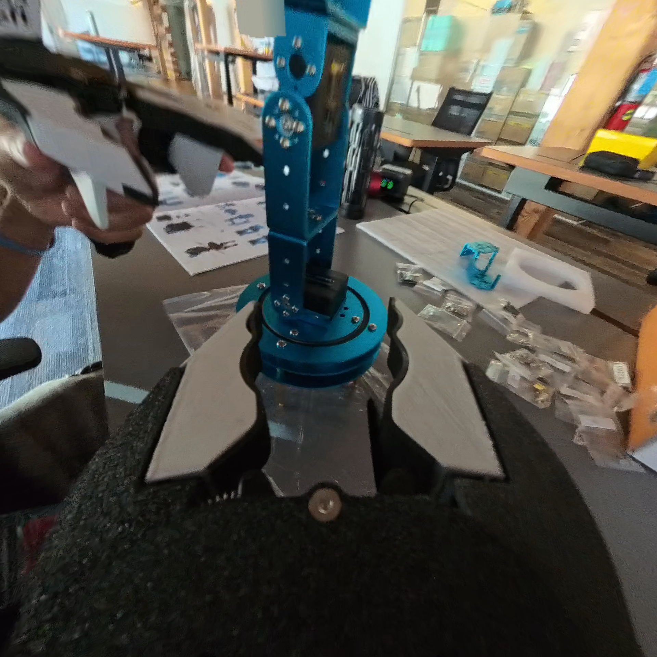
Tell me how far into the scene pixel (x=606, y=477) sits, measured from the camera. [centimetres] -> I'd estimate 22.2 cm.
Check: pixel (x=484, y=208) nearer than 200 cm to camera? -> no
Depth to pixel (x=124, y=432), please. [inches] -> It's roughly 2.7 in from the lens.
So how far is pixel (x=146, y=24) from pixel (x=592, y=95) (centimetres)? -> Best guess: 667.7 cm.
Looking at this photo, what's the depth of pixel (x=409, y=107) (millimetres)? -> It's 4429 mm away.
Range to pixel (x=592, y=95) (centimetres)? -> Its depth is about 174.7 cm.
